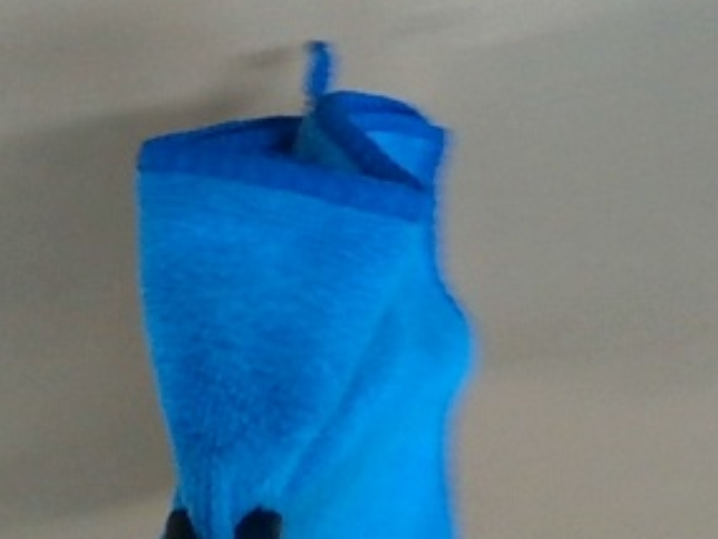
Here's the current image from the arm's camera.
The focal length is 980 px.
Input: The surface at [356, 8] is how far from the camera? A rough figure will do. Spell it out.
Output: Thirty-three centimetres
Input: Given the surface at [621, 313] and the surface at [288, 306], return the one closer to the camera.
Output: The surface at [288, 306]
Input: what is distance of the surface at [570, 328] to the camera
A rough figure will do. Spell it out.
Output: Thirty-seven centimetres
